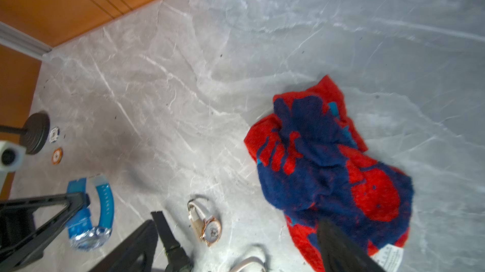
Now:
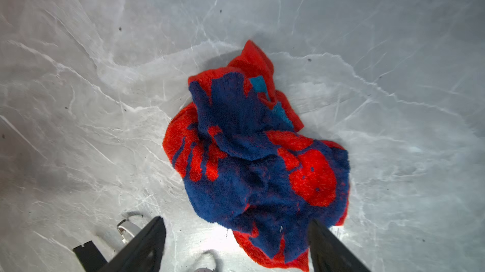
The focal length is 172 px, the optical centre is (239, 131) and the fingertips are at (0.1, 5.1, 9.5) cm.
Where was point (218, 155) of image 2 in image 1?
[296, 155]
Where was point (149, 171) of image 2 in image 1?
[221, 164]
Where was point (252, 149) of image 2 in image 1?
[323, 156]
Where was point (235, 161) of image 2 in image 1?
[309, 162]
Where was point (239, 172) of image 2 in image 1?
[312, 172]
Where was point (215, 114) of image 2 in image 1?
[296, 124]
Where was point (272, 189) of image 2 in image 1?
[335, 197]
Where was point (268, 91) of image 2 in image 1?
[340, 115]
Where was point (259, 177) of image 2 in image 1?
[326, 181]
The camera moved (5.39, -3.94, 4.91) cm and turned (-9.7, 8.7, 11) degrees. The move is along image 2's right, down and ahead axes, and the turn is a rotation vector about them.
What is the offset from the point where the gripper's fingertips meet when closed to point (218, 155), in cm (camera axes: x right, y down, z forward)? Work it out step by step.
In image 1: (296, 155)
Lens distortion: small
With the camera's turn undone = (296, 155) rotated by (9.7, -8.7, -11) degrees = (269, 117)
Parallax in x = 269 − 218 = 51 px
Pixels from centre = 269 − 239 = 30 px
Depth = (focal length × move right − pixels from centre × move ahead) ÷ parallax = (172 × 5.39 − 30 × 4.91) ÷ 51 = (927.08 − 147.3) ÷ 51 = 779.78 ÷ 51 = 15.3 cm
Right of the camera ≈ -1.8 cm
Down from the camera ≈ 2.0 cm
From the fingertips = (right, down, depth) − fingertips = (-1.8, 2.0, 15.3) − (0.1, 5.1, 9.5) = (-1.9, -3.1, 5.8) cm
If I closed now, would that point be between the fingertips? no
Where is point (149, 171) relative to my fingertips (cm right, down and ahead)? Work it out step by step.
In image 1: (221, 164)
Lens distortion: small
With the camera's turn undone = (221, 164) rotated by (9.7, -8.7, -11) degrees = (199, 140)
Parallax in x = 199 − 149 = 50 px
Pixels from centre = 199 − 239 = -40 px
Depth = (focal length × move right − pixels from centre × move ahead) ÷ parallax = (172 × 5.39 − (-40) × 4.91) ÷ 50 = (927.08 − (-196.4)) ÷ 50 = 1123.48 ÷ 50 = 22.5 cm
Right of the camera ≈ -11.8 cm
Down from the camera ≈ 4.9 cm
From the fingertips = (right, down, depth) − fingertips = (-11.8, 4.9, 22.5) − (0.1, 5.1, 9.5) = (-11.9, -0.2, 13.0) cm
If I closed now, would that point be between the fingertips? no
